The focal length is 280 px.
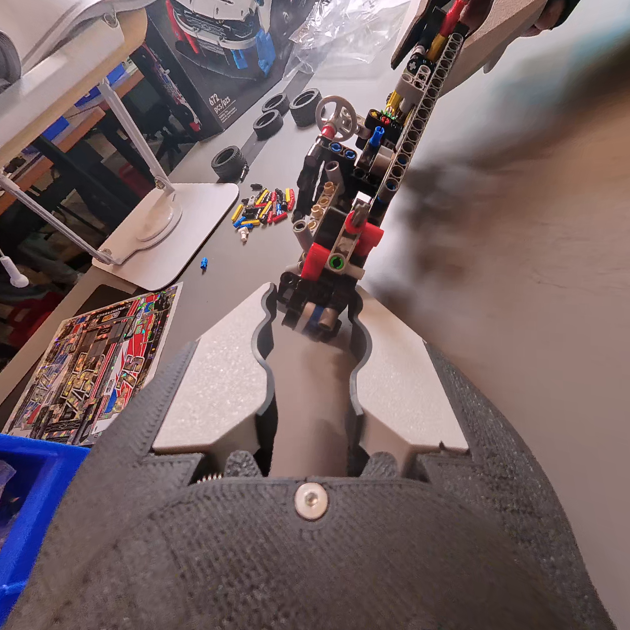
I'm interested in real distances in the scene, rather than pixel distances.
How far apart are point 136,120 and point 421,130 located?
2.251 meters

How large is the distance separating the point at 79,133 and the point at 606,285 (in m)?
1.636

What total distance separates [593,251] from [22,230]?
1804 mm

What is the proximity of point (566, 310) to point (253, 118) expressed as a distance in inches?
19.40

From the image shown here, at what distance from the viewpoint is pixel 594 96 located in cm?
20.2

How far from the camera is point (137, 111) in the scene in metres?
1.635

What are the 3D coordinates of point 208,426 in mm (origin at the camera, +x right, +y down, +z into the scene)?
(-26, 27, 67)

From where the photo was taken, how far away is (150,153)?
1.172 feet

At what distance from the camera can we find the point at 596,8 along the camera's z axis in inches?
9.75

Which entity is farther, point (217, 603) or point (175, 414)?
point (175, 414)

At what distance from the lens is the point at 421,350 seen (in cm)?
9.2

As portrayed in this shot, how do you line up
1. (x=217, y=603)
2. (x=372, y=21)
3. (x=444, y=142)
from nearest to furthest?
(x=217, y=603) → (x=444, y=142) → (x=372, y=21)

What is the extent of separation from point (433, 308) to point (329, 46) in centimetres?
45.2

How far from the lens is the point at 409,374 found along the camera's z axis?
0.082 metres

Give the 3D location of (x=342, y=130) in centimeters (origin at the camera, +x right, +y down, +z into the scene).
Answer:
(1.5, -9.7, 14.4)

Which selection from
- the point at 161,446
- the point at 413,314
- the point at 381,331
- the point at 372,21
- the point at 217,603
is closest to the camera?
the point at 217,603

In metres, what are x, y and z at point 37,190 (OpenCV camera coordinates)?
(-1.209, -0.544, 1.193)

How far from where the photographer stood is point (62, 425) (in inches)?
10.07

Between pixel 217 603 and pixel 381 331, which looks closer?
pixel 217 603

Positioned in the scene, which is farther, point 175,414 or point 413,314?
point 413,314

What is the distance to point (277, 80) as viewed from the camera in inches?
18.75

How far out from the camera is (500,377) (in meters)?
0.142

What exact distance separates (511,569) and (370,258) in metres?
0.189
